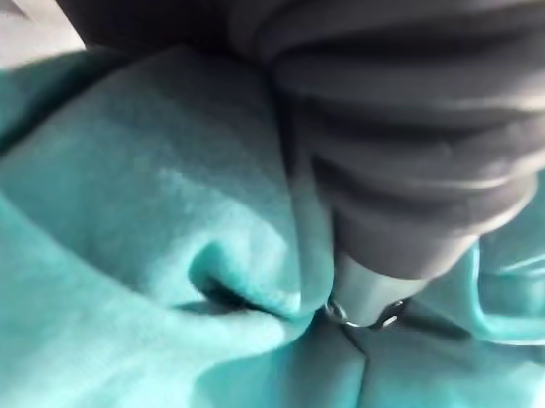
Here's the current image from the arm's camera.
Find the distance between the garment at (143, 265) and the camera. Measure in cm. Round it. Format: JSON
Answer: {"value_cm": 5}
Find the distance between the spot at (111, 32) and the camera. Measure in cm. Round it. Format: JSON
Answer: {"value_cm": 7}
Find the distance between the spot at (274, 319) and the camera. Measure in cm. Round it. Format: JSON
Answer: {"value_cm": 6}
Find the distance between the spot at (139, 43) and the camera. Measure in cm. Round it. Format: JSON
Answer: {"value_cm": 7}
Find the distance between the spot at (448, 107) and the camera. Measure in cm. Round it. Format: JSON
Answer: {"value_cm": 4}
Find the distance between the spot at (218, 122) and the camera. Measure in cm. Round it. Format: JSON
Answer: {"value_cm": 6}
